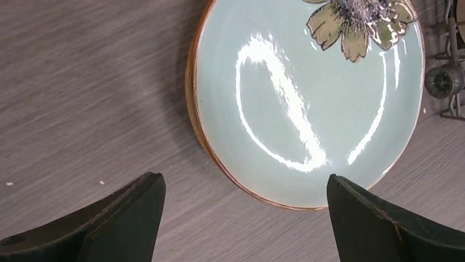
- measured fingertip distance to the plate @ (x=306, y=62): 12.9 centimeters
